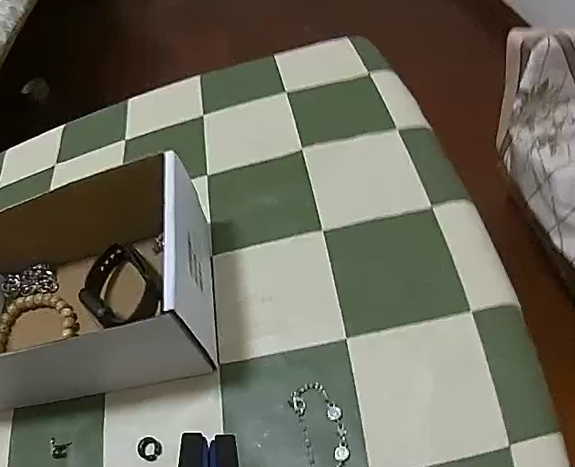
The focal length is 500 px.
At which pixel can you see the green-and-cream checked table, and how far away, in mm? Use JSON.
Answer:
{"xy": [415, 271], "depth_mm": 296}

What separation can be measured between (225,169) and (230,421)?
19.6cm

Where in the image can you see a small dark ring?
(147, 446)

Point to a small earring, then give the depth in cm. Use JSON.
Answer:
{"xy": [57, 446], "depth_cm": 26.5}

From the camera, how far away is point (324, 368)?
269 millimetres

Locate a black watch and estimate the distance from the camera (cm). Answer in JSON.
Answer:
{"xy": [121, 282], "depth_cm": 33.4}

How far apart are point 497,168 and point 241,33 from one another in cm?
84.8

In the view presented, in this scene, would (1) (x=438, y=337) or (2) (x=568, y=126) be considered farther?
(2) (x=568, y=126)

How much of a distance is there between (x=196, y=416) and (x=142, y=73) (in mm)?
1312

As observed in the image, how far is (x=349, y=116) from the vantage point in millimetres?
394

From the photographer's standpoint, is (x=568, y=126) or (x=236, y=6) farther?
(x=236, y=6)

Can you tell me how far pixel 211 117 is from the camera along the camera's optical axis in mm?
428

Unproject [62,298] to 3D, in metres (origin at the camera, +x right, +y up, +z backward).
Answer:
(-0.162, -0.044, -0.337)

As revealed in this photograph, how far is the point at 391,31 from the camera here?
1.268 m

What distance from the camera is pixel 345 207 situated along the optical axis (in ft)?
1.104

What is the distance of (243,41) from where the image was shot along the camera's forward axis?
1368 millimetres

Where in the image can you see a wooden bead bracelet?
(34, 320)

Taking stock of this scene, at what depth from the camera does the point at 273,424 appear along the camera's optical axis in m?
0.254

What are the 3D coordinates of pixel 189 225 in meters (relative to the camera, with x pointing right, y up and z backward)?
(-0.057, 0.005, -0.291)

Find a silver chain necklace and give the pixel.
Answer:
(328, 458)

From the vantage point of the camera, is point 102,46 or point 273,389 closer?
point 273,389

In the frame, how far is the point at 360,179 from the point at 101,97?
47.53 inches

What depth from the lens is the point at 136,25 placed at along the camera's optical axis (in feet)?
5.287
